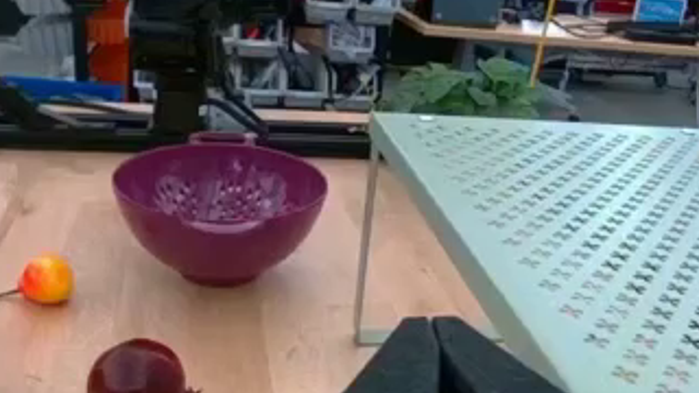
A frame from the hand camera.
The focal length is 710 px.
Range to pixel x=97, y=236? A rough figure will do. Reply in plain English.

The camera is separated from pixel x=97, y=236 by 0.56 meters.

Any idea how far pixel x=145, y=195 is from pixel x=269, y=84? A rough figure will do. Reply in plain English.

The direct distance between pixel x=145, y=195 and pixel x=269, y=84 works out to 1.98 meters.

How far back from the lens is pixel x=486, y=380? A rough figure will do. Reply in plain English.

Measured from the camera, pixel x=486, y=380 is 0.08 meters away.

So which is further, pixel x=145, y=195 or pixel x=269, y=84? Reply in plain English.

Between pixel x=145, y=195 and pixel x=269, y=84, the more distant from the lens is pixel x=269, y=84.

